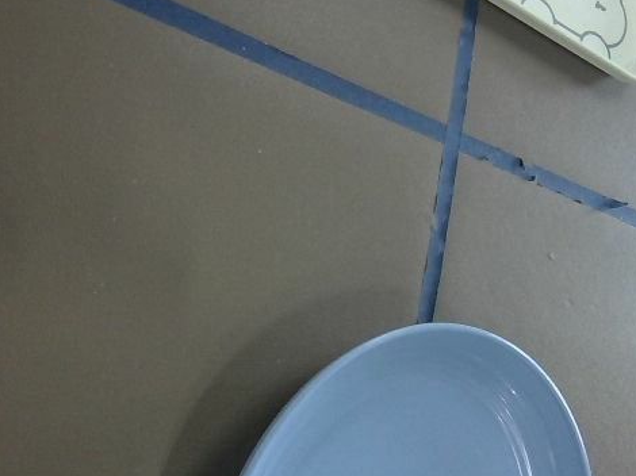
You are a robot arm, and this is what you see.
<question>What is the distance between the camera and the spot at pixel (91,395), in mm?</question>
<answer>Approximately 217 mm.</answer>
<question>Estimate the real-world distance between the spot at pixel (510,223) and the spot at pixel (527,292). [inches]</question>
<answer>I'd say 1.5 in.</answer>
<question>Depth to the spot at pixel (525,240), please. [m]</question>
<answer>About 0.330 m from the camera.</answer>
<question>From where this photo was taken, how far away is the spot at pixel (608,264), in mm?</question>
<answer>It's 363 mm away.</answer>
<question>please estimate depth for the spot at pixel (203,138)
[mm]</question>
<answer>244 mm.</answer>
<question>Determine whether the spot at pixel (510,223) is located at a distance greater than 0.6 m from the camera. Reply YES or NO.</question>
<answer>NO</answer>
